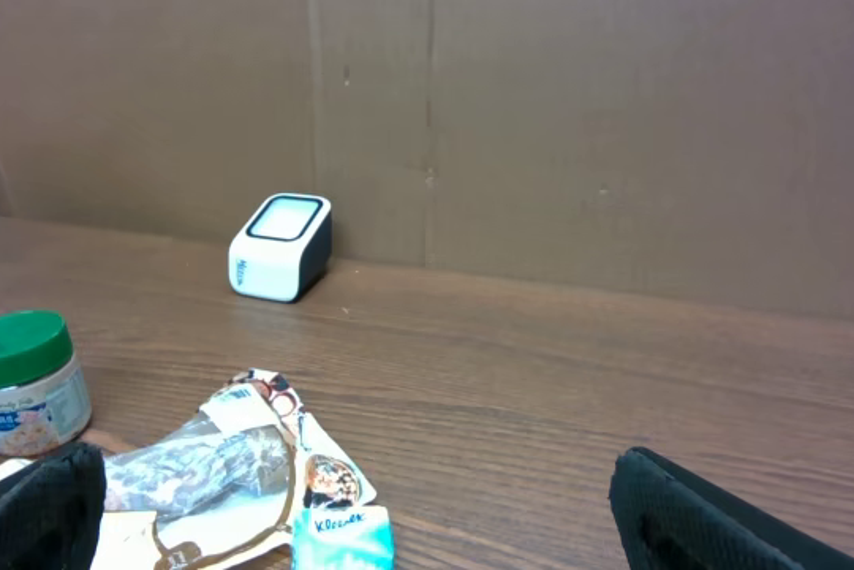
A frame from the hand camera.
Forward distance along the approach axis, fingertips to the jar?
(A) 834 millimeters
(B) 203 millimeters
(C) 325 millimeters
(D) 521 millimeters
(B)
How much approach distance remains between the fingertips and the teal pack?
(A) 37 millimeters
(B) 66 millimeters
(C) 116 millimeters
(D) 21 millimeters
(C)
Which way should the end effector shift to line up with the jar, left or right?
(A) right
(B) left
(B)
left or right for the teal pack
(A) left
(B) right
(A)
